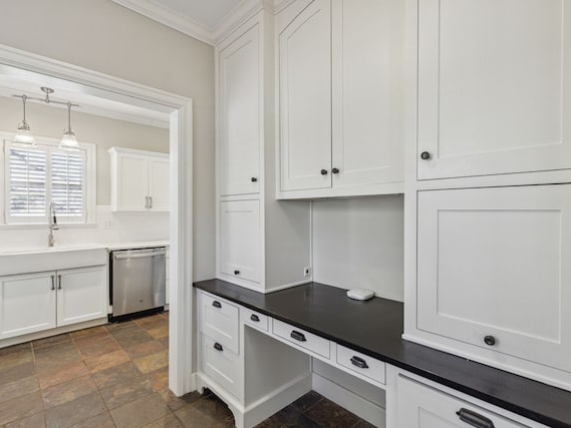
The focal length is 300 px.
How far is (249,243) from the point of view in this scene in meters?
1.99

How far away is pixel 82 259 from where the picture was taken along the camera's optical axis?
3.37 m

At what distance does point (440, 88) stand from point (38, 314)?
4.00 meters

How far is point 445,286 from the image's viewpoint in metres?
1.07

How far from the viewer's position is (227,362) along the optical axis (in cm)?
194

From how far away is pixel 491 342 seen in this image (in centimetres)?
95

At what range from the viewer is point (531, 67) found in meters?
0.89

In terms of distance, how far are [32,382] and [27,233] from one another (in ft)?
5.94

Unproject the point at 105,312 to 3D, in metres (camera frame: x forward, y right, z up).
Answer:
(3.55, -2.09, -1.15)

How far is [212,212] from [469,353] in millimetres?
1824

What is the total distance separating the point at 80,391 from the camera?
7.41 ft

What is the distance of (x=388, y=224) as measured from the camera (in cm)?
174

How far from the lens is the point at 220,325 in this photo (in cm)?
198

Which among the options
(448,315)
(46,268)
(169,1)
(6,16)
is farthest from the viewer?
(46,268)

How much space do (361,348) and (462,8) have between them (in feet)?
4.24

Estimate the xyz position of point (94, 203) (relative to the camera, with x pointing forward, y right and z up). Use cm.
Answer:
(392, -244, 13)

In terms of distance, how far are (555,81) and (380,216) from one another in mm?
1042

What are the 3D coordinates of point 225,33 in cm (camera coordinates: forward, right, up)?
(217, -43, 131)

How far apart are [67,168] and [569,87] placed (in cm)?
456

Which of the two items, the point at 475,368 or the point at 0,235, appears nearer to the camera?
the point at 475,368

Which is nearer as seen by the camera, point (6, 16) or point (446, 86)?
point (446, 86)

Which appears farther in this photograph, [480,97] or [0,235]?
[0,235]

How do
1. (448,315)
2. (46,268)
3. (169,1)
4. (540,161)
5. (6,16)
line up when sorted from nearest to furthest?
(540,161) < (448,315) < (6,16) < (169,1) < (46,268)
